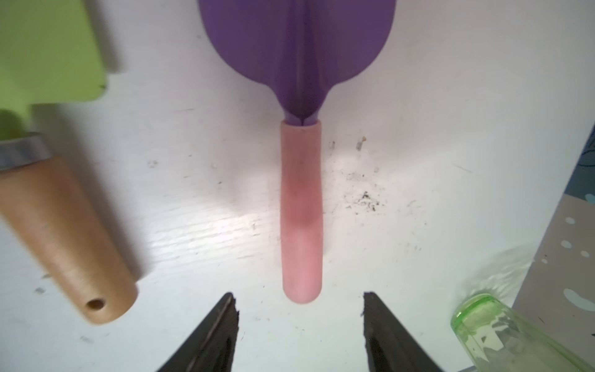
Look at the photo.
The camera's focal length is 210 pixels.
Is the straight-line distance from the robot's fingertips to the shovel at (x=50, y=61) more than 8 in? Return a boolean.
false
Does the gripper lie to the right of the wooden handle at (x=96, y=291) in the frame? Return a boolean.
true
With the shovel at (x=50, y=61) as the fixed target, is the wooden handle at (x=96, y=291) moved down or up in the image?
up
